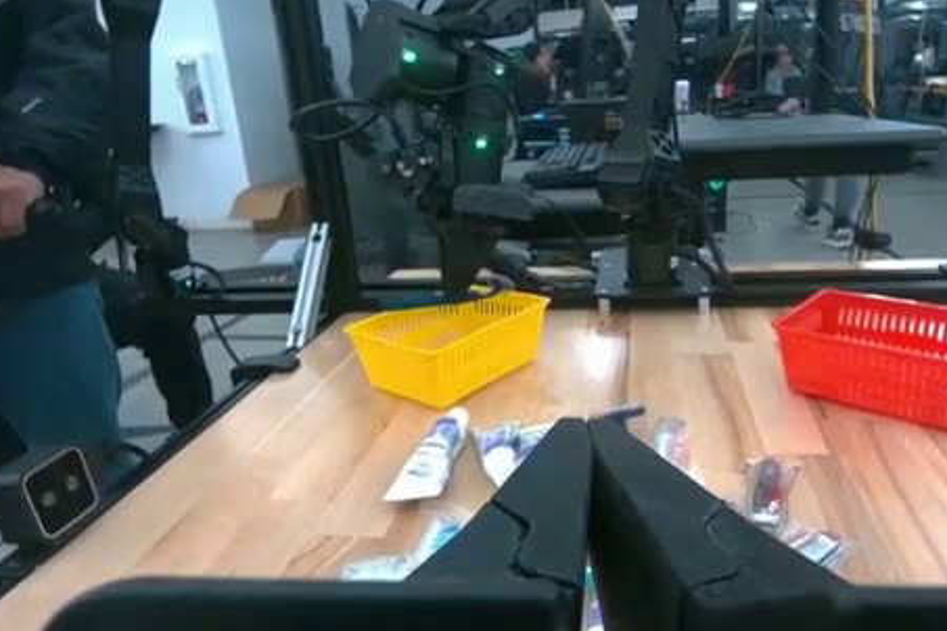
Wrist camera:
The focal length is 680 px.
fingers -> the small white toothpaste tube at pixel [423, 479]: lateral, vertical, depth? A rough figure will do. 0.08 meters left, then 0.18 meters down, then 0.27 meters forward
